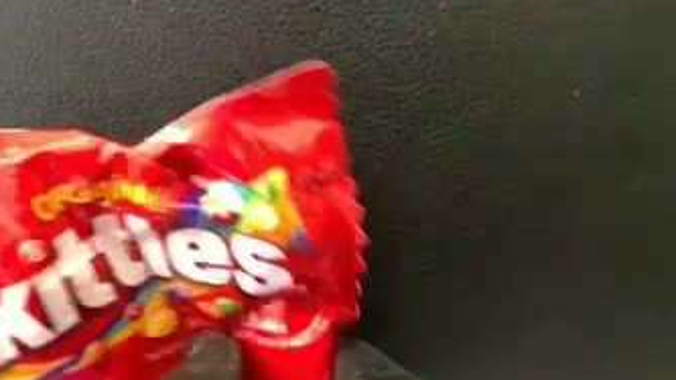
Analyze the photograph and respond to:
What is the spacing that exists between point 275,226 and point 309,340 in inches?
0.66

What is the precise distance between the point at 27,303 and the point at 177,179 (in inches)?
1.01

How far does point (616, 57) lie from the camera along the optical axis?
0.09 m

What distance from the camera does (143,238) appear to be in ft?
0.27

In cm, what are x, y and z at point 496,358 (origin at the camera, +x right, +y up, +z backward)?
(2.3, -2.5, -10.0)

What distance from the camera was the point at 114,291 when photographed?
3.24 inches

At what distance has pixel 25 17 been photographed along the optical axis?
0.08m

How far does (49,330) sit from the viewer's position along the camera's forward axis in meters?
0.08

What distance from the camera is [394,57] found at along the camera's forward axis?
0.290 ft

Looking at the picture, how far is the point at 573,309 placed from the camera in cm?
9.8

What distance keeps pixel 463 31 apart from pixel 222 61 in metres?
0.03

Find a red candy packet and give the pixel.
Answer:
(63, 307)

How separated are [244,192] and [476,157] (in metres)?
0.03

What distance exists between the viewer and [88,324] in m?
0.08

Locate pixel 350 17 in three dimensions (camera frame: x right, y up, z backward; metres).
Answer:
(0.001, 0.022, -0.087)
